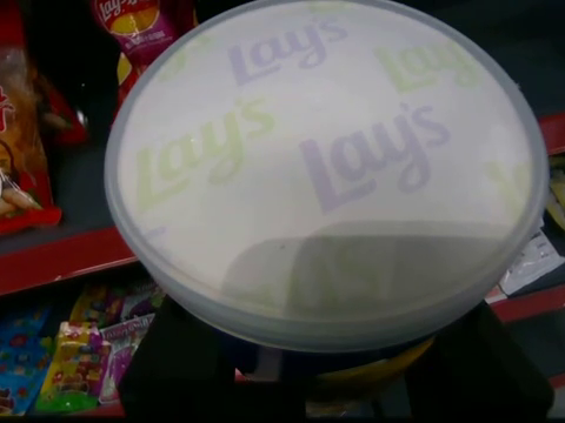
- What's the distance from my viewpoint to the spot at pixel (58, 222)? [m] Answer in a sentence.
- I'd say 0.361 m.
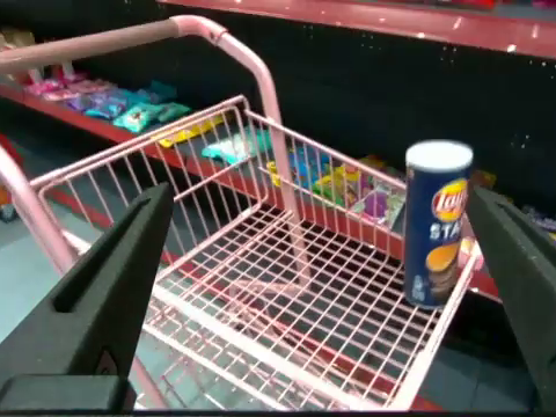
- What's the distance from my viewpoint to the spot at pixel (461, 131)? [m] Answer in a sentence.
- I'd say 0.847 m.
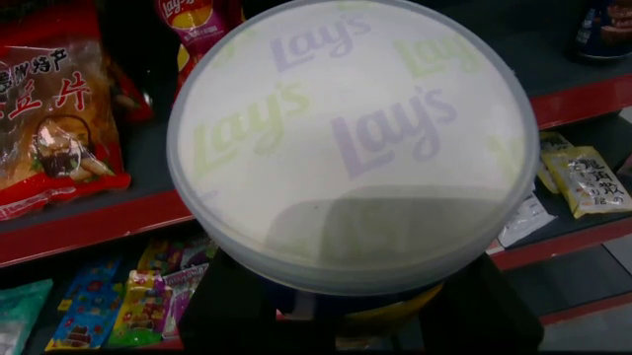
- What's the distance from my viewpoint to the spot at pixel (552, 72)? [m] Answer in a sentence.
- I'd say 0.372 m.
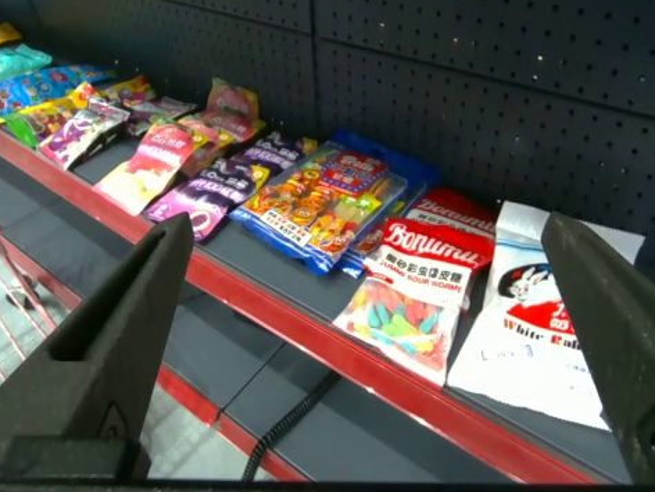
- What's the distance from my viewpoint to the spot at pixel (475, 121)? [m] Answer in a sentence.
- I'd say 0.577 m.
